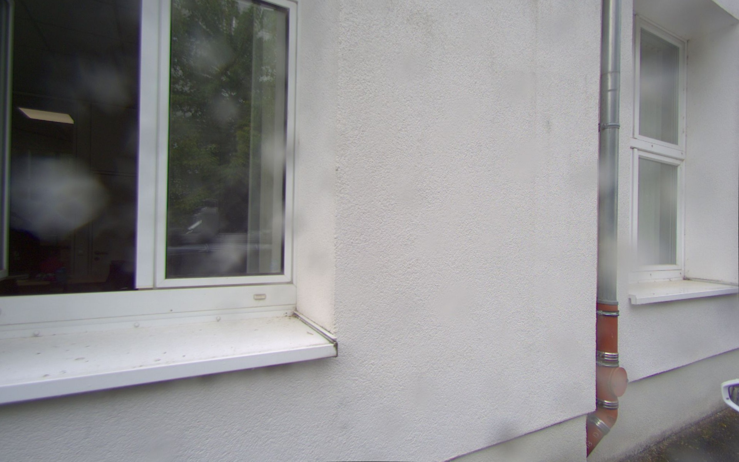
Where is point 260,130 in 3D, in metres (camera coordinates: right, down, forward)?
(-0.60, -0.54, 2.05)

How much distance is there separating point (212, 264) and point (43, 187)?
4.27 m

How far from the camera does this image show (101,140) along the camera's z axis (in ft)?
17.1

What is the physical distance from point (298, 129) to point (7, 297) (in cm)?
325

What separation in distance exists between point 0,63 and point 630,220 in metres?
4.81

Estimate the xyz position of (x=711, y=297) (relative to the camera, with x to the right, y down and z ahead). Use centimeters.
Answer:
(283, 52, 317)

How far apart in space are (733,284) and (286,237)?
4040 mm

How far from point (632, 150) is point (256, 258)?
10.7 ft

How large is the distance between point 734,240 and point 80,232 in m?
7.41

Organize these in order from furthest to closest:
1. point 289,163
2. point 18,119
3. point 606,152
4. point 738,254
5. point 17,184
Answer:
point 17,184 → point 18,119 → point 738,254 → point 606,152 → point 289,163

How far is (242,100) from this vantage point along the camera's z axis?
1945 mm

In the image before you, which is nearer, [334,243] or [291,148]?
[334,243]

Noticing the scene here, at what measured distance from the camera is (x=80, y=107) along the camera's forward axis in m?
5.10

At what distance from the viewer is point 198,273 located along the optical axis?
215 inches

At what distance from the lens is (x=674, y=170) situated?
3.73 meters

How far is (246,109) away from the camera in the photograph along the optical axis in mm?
2150

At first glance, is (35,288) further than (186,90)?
Yes

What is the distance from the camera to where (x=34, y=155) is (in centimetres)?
687

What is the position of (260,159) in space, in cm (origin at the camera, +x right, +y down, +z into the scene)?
(-60, -38, 204)

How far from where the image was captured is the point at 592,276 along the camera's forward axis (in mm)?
2216

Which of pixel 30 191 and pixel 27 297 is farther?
pixel 30 191

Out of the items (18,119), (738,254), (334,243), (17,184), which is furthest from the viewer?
(17,184)

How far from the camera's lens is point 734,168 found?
343 centimetres
